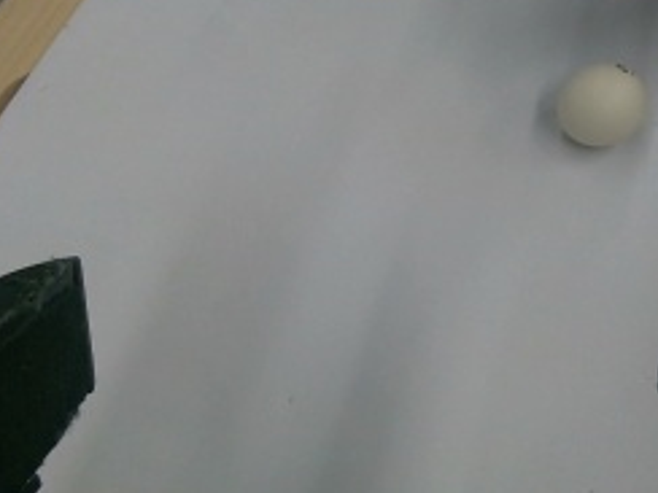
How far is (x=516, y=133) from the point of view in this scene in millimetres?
314

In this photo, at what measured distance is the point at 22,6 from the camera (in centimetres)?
45.5

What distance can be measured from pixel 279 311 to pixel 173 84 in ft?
0.561

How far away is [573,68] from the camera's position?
0.327 meters

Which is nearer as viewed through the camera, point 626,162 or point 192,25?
point 626,162

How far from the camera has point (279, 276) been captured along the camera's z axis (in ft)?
0.966

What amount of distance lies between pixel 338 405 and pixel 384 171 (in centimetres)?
12.6

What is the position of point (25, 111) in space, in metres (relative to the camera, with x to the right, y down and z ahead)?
(-0.195, -0.087, 0.373)

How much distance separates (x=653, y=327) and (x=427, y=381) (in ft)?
0.335

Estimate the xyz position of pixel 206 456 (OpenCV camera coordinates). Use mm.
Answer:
(-54, 93, 259)

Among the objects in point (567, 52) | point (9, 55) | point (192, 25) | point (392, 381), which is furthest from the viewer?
point (9, 55)

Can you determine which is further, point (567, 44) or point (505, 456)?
point (567, 44)

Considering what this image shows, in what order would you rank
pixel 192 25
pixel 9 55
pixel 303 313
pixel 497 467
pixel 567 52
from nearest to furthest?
1. pixel 497 467
2. pixel 303 313
3. pixel 567 52
4. pixel 192 25
5. pixel 9 55

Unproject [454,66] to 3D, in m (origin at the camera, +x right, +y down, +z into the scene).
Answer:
(0.073, -0.105, 0.341)

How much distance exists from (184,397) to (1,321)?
21.8 centimetres

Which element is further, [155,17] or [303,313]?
[155,17]

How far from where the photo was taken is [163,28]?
390mm

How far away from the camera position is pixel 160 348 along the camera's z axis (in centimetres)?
28.5

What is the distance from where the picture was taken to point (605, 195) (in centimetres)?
29.0

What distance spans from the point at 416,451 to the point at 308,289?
0.090 m

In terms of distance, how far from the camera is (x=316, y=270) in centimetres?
29.3

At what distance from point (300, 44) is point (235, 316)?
7.14 inches

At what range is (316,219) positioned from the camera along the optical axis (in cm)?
30.7
